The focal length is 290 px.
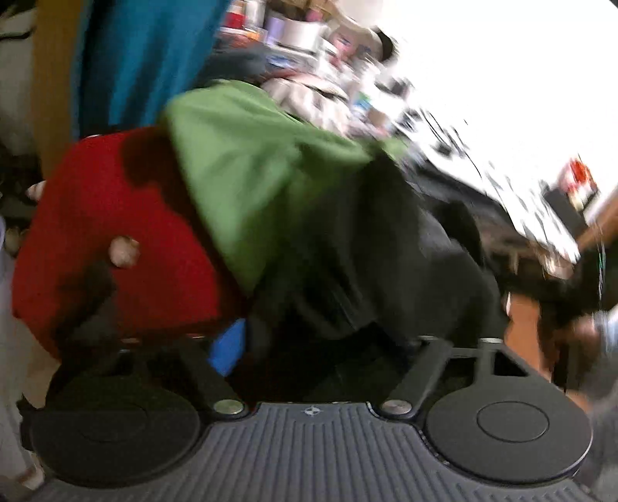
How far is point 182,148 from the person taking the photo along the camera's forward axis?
209 millimetres

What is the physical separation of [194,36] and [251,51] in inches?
8.08

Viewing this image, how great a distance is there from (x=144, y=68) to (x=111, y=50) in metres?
0.07

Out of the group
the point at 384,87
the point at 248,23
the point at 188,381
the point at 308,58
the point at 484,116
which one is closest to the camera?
the point at 188,381

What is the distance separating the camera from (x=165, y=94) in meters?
0.37

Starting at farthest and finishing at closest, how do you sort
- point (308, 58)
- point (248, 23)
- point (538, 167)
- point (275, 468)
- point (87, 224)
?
point (538, 167), point (308, 58), point (248, 23), point (87, 224), point (275, 468)

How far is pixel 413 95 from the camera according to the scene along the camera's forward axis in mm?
1060

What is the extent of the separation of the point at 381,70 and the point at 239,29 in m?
0.50

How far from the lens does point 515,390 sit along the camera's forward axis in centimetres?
5.5

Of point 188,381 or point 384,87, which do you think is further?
point 384,87

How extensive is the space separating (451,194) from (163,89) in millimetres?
718

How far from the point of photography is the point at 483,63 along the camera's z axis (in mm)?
929

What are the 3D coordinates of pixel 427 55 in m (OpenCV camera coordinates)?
(0.487, -0.833, 0.912)

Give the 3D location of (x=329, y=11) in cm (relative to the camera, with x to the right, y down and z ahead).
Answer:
(5.6, -73.8, 63.2)

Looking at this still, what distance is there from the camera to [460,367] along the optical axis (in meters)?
0.08

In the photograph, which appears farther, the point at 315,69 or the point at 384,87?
the point at 384,87

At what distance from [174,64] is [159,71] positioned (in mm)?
30

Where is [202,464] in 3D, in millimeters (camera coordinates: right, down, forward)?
(-20, 39, 40)

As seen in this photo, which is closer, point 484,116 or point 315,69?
point 315,69

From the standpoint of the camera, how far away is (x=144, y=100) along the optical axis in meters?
0.35

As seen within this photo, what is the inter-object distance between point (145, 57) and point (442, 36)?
114.9cm

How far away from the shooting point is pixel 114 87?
0.971 feet

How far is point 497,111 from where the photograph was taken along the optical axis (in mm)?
1128
